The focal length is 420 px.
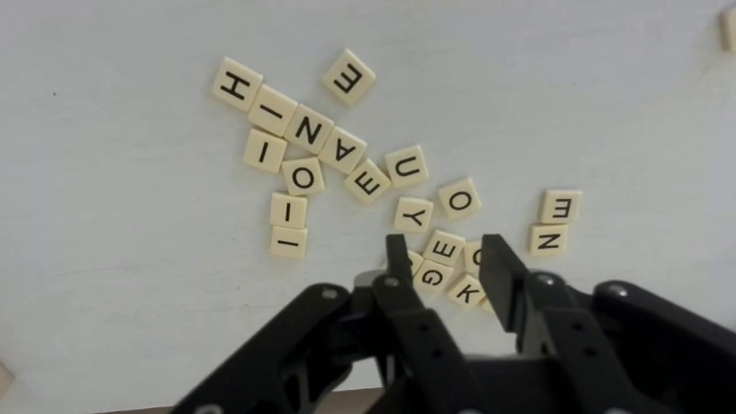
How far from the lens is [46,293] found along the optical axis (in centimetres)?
25.0

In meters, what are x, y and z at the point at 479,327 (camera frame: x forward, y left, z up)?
(0.263, -0.068, -0.074)

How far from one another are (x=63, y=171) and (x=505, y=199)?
22.8 centimetres

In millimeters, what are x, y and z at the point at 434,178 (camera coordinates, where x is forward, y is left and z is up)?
(217, -33, 16)

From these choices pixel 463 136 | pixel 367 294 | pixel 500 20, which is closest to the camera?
pixel 367 294

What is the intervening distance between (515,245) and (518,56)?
10.2 centimetres

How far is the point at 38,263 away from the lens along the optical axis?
240mm

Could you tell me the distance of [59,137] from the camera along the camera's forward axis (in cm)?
20.7

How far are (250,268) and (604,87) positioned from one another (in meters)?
0.204

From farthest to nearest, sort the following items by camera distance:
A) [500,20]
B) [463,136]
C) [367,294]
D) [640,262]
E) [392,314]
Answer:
[640,262], [463,136], [500,20], [367,294], [392,314]

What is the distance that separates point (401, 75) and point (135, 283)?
0.191m

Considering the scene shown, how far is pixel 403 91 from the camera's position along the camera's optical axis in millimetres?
197

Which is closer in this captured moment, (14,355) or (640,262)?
(640,262)

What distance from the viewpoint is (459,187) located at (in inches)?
8.59

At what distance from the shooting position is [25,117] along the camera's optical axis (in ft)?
0.663

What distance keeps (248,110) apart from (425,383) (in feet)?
0.516

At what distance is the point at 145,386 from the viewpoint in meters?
0.286

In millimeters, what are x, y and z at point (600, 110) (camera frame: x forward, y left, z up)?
(202, -110, 47)

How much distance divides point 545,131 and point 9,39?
249mm

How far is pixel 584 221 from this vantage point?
0.229m

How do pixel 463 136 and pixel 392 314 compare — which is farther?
pixel 463 136

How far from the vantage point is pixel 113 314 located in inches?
10.11

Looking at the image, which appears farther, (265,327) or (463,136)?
(463,136)
